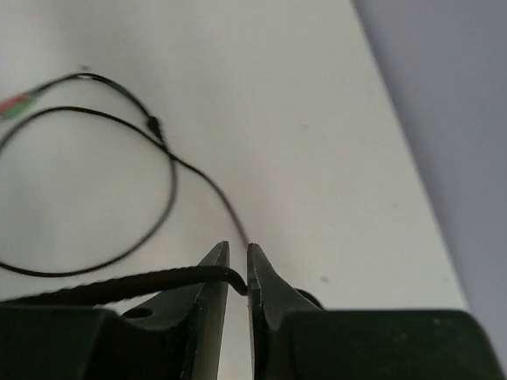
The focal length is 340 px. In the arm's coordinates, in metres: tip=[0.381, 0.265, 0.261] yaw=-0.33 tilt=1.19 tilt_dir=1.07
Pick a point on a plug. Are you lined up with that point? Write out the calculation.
Plug: pixel (9, 105)
Spot straight below the gripper: (160, 284)
Offset right in the image ~ -0.165 m
Offset up in the image ~ 0.174 m
Image right, in the arm's axes = (cos(yaw), sin(yaw)) = (cos(-0.33), sin(-0.33)) = (0.946, -0.324)
Image up, in the arm's axes = (-sin(yaw), cos(yaw)) = (0.324, 0.946)
Move = offset right * image right + offset up * image up = -0.165 * (0.946, -0.324) + 0.174 * (0.324, 0.946) = (-0.100, 0.218) m
Goal = tip + move = (0.381, 0.265) + (-0.100, 0.218) = (0.281, 0.483) m
Distance to move = sqrt((-0.100)**2 + 0.218**2) = 0.240 m
Lined up (within 0.02 m)? 0.240 >= 0.02, so no
